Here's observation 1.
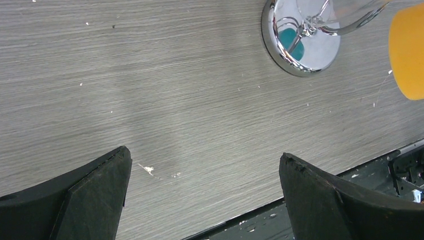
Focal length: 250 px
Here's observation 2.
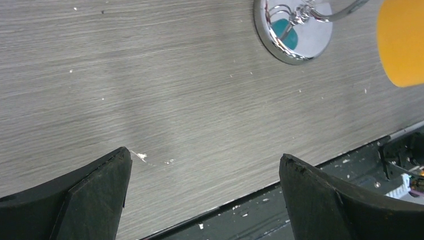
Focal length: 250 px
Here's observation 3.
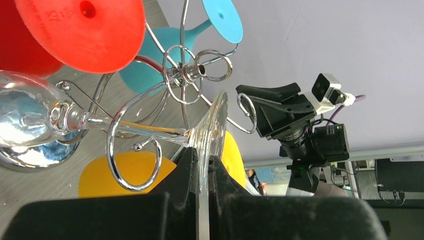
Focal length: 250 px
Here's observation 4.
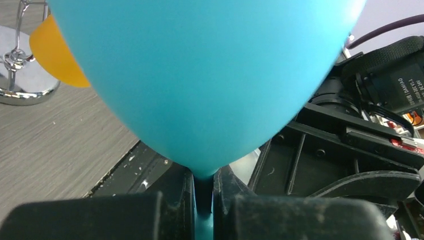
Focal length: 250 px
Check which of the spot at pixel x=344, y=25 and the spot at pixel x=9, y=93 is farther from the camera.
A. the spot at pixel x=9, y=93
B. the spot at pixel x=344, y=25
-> A
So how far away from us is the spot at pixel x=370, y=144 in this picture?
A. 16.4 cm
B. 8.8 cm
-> A
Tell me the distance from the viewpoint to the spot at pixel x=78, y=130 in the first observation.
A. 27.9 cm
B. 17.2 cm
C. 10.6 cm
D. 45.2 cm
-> A
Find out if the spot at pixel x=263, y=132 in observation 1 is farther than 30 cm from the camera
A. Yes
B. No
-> A
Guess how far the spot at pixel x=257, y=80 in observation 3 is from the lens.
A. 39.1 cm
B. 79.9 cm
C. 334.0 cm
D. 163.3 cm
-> B
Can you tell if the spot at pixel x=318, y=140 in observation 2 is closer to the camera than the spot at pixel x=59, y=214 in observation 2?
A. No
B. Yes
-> A
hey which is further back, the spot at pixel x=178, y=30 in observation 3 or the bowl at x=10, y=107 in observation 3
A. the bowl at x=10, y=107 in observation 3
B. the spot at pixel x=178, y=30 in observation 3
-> B
